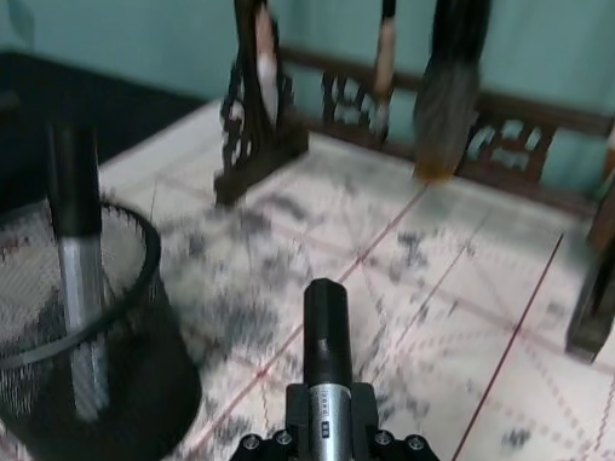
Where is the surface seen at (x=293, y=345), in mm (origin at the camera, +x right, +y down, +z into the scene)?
(-8, 63, 260)

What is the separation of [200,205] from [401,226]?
6.04 inches

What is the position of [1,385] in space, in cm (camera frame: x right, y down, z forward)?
(-10.0, 5.0, 15.2)

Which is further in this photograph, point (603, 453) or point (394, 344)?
point (394, 344)

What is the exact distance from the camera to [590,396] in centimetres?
22.6

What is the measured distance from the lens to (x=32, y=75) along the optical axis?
2.012ft

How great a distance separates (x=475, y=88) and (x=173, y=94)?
0.386 m

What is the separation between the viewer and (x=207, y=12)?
47.1 centimetres

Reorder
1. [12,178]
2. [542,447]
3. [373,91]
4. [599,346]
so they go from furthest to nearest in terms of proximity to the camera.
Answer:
[12,178]
[373,91]
[599,346]
[542,447]

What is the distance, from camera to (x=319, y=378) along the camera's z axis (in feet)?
0.524

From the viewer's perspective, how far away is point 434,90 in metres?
0.237

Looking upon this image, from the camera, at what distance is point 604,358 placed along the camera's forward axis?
0.242 meters

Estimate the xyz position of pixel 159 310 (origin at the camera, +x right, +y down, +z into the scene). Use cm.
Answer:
(-6.0, 3.3, 19.3)

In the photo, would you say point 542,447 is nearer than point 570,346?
Yes

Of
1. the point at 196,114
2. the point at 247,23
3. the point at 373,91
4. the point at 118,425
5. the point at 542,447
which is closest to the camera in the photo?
the point at 118,425

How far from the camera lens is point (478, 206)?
0.347m

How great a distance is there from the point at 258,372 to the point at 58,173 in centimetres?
13.5

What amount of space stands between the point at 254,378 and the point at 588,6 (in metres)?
0.298

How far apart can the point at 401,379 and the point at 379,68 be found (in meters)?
0.168

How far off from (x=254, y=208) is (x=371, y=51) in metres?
0.165

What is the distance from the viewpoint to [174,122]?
1.577ft

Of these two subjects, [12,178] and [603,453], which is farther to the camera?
[12,178]

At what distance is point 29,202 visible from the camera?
38.6 cm
